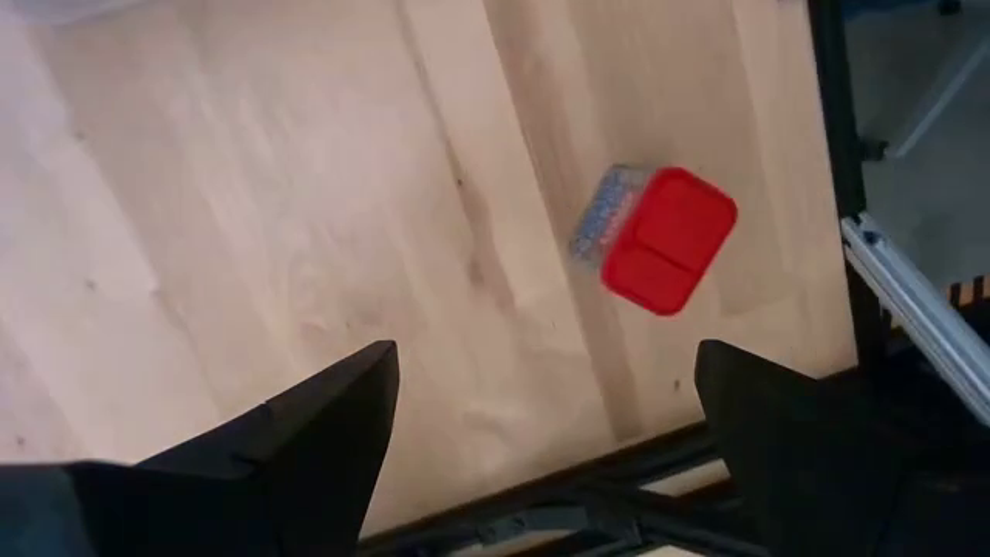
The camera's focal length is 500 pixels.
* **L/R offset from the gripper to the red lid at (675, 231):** Right: 7.2 cm.
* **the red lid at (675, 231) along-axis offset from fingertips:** 13.1 cm.
